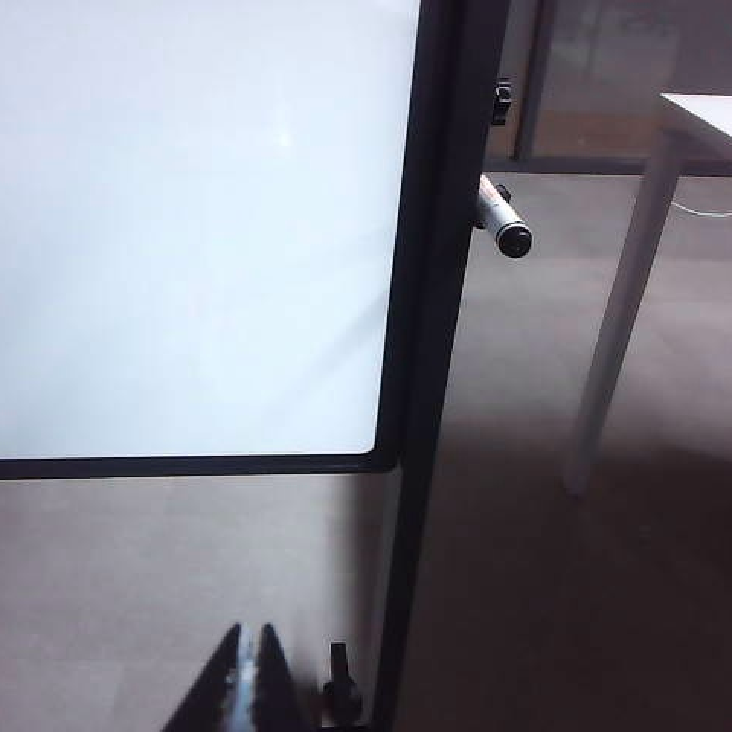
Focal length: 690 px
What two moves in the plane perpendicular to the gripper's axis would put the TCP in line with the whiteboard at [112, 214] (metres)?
0.103 metres left / 0.040 metres down
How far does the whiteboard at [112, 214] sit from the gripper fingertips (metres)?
approx. 0.302 metres
